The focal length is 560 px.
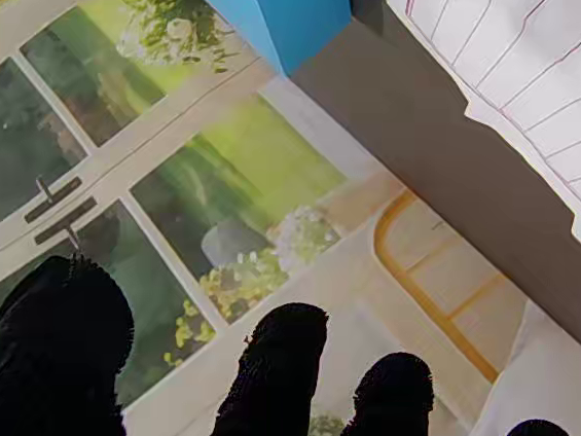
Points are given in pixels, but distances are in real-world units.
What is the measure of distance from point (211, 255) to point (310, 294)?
10.3cm

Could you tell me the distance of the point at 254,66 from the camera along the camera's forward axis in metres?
0.598

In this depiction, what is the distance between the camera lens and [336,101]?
19.08 inches

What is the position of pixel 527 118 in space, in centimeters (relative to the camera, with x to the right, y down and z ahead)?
(10.2, -4.3, 23.5)

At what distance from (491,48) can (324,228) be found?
29.4 centimetres

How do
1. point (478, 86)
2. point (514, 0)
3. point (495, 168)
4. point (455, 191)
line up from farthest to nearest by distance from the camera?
point (455, 191)
point (495, 168)
point (478, 86)
point (514, 0)

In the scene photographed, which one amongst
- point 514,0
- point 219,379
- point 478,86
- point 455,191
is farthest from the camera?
point 219,379

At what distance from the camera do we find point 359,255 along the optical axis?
482 millimetres

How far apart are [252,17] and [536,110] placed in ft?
0.480

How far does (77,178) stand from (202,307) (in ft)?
0.684

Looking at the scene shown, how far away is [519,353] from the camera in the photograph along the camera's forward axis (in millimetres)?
425

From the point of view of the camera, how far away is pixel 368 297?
0.467 m

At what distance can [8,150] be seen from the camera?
63.5 centimetres

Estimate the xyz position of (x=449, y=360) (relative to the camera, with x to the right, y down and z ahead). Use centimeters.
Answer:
(12.6, 11.2, 43.5)

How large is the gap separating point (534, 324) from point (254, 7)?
1.048ft

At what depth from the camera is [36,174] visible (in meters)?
0.612

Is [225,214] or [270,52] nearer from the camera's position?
[270,52]

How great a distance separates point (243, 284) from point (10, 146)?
1.065ft

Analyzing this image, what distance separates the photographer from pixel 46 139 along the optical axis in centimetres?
63.1

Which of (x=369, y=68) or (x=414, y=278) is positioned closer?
(x=369, y=68)

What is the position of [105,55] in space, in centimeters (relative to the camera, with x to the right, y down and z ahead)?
(-21.1, -18.7, 66.6)

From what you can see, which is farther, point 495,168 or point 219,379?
point 219,379

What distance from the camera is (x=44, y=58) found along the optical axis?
0.686 metres
